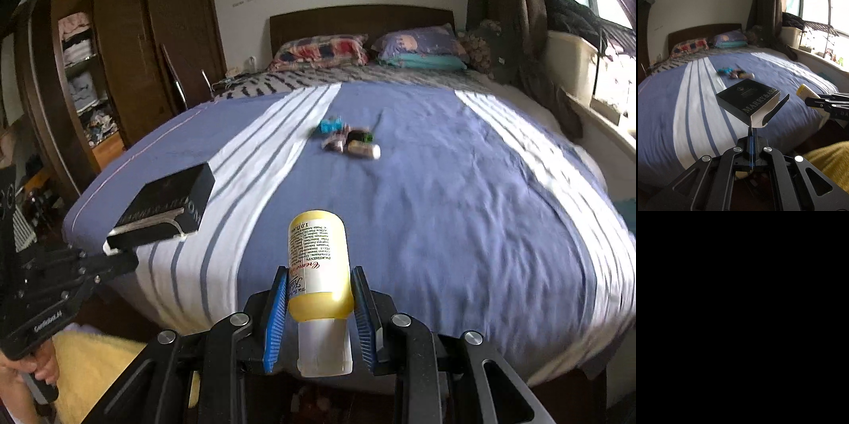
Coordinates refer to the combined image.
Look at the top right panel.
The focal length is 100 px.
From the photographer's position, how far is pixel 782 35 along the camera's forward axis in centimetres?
115.9

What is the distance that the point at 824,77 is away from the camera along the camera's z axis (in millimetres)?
772

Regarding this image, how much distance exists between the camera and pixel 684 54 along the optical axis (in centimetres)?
117.7

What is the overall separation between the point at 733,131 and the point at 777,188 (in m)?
0.19

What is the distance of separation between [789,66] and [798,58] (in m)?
0.59

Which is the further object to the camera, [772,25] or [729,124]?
[772,25]

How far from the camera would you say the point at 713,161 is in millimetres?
69

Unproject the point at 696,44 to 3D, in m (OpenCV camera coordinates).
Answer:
(-0.738, -0.923, 1.201)

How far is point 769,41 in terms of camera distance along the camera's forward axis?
4.285ft

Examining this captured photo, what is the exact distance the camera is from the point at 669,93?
35.8 centimetres

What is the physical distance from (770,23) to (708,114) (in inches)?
63.69

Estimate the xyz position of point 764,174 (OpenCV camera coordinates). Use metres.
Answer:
(0.109, 0.393, 0.461)

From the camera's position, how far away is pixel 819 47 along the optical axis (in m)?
0.96

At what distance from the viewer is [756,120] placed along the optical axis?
11.0 centimetres

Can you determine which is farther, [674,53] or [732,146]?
[674,53]

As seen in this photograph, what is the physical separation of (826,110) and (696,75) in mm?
581

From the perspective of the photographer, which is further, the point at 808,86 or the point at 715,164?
the point at 808,86
